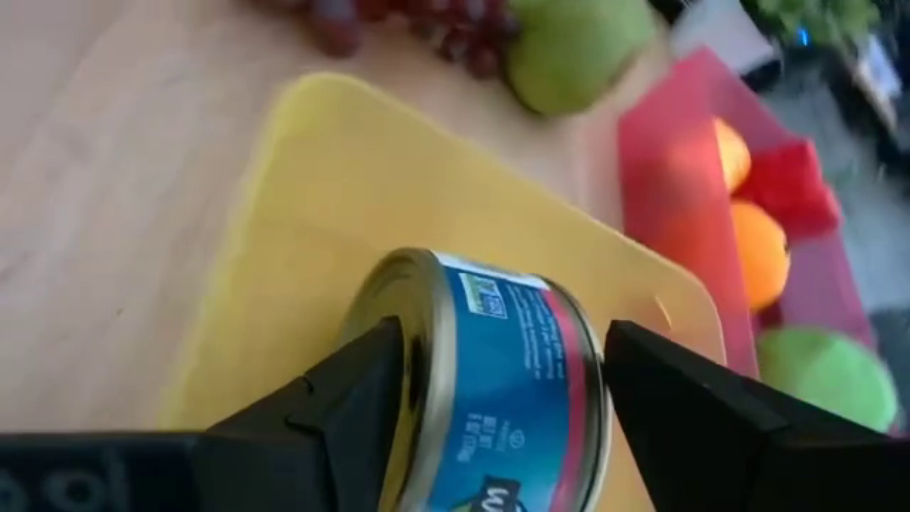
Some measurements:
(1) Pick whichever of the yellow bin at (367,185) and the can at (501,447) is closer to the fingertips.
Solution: the can
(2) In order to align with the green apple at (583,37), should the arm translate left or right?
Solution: right
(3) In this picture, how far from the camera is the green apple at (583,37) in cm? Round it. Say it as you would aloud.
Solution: twenty-three centimetres
